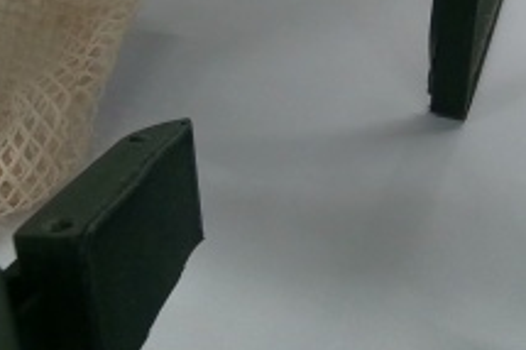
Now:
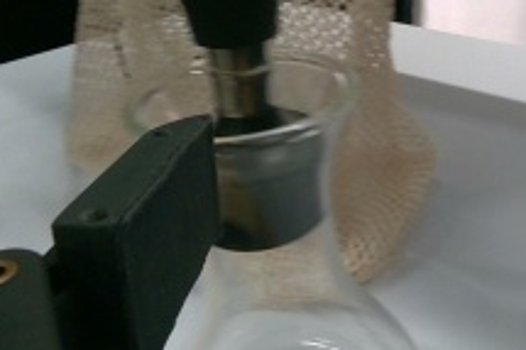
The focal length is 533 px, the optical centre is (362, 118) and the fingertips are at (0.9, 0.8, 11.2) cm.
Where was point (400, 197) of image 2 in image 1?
[76, 63]
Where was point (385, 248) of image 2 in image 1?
[54, 146]
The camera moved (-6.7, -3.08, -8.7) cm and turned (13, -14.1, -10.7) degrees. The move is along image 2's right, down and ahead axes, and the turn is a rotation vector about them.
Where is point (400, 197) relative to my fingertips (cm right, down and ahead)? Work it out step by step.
Match in image 1: (76, 63)
Lens distortion: small
Without the rotation = (76, 63) rotated by (-13, 14.1, 10.7) degrees = (232, 148)
Shift in x = 232 − 400 = -168 px
Pixels from centre = 232 − 362 = -130 px
Depth = (focal length × move right − pixels from centre × move ahead) ÷ shift = (533 × (-6.7) − (-130) × (-8.7)) ÷ (-168) = (-3571.1 − 1131) ÷ (-168) = -4702.1 ÷ (-168) = 28.0 cm
Right of the camera = (x − centre x) × depth ÷ focal length = (400 − 362) × 28.0 ÷ 533 = 2.0 cm
Down from the camera = (y − centre y) × depth ÷ focal length = (197 − 118) × 28.0 ÷ 533 = 4.2 cm
From the fingertips = (right, down, depth) − fingertips = (2.0, 4.2, 28.0) − (0.9, 0.8, 11.2) = (1.1, 3.4, 16.8) cm
Between the fingers? no
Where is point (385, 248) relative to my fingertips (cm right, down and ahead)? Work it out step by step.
Match in image 1: (54, 146)
Lens distortion: small
Without the rotation = (54, 146) rotated by (-13, 14.1, 10.7) degrees = (194, 219)
Shift in x = 194 − 385 = -191 px
Pixels from centre = 194 − 362 = -168 px
Depth = (focal length × move right − pixels from centre × move ahead) ÷ shift = (533 × (-6.7) − (-168) × (-8.7)) ÷ (-191) = (-3571.1 − 1461.6) ÷ (-191) = -5032.7 ÷ (-191) = 26.3 cm
Right of the camera = (x − centre x) × depth ÷ focal length = (385 − 362) × 26.3 ÷ 533 = 1.1 cm
Down from the camera = (y − centre y) × depth ÷ focal length = (248 − 118) × 26.3 ÷ 533 = 6.4 cm
From the fingertips = (right, down, depth) − fingertips = (1.1, 6.4, 26.3) − (0.9, 0.8, 11.2) = (0.2, 5.6, 15.1) cm
Between the fingers? no
